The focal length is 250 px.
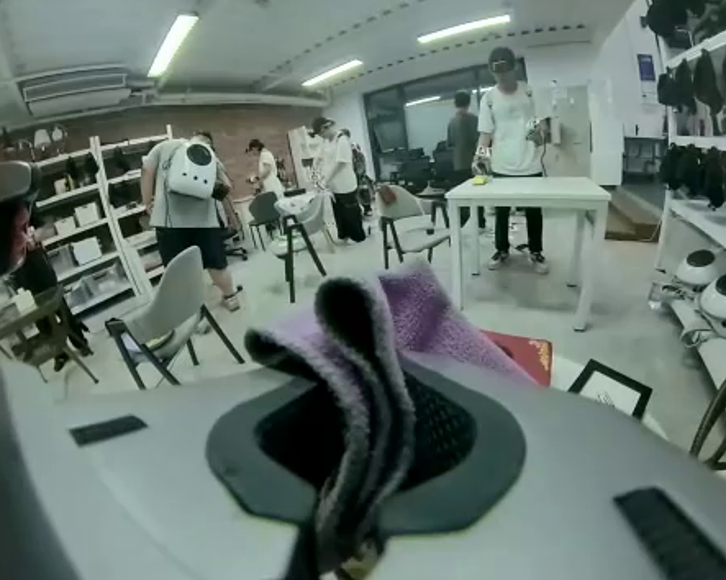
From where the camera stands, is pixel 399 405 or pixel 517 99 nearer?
pixel 399 405

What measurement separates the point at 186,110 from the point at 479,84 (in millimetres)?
5274

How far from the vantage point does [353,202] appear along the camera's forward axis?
2.843 m

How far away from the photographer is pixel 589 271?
97.8 centimetres

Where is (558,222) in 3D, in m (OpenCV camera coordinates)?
(2.391, -0.721, 2.434)

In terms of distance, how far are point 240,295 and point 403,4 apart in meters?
3.818

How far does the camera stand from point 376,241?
2.989 m

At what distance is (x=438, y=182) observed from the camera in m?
3.887

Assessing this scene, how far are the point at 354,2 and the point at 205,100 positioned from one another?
9.190ft

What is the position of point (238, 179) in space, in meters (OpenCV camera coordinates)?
(-2.308, -1.913, 3.919)

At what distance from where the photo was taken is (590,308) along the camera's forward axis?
1234mm

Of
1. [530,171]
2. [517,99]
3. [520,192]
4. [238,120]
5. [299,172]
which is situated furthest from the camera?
[299,172]

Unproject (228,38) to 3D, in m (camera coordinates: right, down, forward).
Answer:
(-1.772, -2.978, 1.841)

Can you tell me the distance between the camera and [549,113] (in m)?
2.497

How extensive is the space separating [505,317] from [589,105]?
378.3 centimetres

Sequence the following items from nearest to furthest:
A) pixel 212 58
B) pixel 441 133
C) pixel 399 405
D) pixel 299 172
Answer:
pixel 399 405
pixel 212 58
pixel 441 133
pixel 299 172

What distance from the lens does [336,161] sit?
98.99 inches

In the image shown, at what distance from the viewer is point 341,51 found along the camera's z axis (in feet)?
8.488

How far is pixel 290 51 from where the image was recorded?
100.95 inches

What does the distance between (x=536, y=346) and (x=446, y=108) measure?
520.6 centimetres

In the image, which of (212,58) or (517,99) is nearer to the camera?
(517,99)

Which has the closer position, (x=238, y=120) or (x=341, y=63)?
(x=341, y=63)

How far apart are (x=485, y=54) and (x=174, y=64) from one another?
5.060 meters
